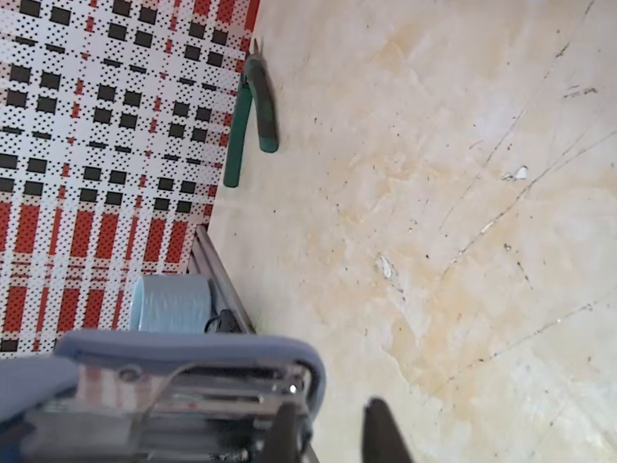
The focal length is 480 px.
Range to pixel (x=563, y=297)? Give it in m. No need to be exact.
0.21
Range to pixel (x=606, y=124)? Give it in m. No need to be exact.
0.20
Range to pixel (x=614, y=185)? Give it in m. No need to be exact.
0.19
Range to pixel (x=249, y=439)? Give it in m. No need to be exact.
0.10
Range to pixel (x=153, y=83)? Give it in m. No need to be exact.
0.67
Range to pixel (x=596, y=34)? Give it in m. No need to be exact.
0.20
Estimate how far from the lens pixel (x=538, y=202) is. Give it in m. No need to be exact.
0.23
